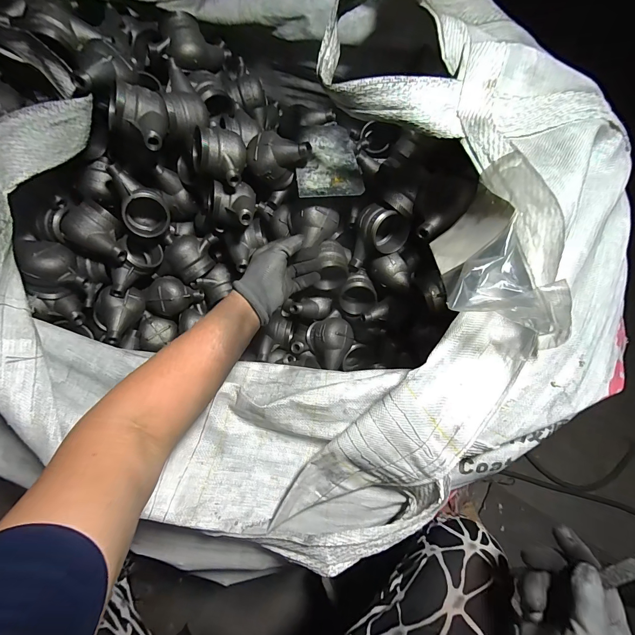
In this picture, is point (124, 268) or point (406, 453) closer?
point (406, 453)

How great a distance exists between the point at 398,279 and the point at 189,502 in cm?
47.9

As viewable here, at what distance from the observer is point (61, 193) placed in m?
0.601

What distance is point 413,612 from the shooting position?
1.179 feet

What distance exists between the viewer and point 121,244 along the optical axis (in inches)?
24.44

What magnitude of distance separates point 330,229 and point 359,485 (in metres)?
0.434

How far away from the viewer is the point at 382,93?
1.410ft

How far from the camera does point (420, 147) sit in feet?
1.949

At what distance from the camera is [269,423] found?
0.434 meters

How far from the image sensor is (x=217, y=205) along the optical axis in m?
0.596

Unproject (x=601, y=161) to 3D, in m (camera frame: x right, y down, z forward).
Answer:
(0.352, -0.193, 0.404)

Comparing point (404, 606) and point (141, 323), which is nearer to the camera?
point (404, 606)

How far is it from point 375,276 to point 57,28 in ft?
2.197

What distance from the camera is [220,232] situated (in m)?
0.663

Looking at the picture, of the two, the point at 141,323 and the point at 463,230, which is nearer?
the point at 463,230

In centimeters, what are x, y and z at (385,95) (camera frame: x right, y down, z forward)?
(8.9, -29.2, 43.0)

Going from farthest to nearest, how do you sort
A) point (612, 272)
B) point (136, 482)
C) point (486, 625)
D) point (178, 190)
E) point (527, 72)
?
point (178, 190) > point (527, 72) > point (612, 272) > point (486, 625) > point (136, 482)

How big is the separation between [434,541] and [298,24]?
3.186 ft

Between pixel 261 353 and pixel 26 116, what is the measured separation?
52.7 centimetres

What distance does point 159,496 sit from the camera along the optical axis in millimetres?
398

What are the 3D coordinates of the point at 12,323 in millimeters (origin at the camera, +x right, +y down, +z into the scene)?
(-381, 7, 408)

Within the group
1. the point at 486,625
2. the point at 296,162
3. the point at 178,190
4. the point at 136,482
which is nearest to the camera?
the point at 136,482

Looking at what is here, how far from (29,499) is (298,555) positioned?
33.1cm
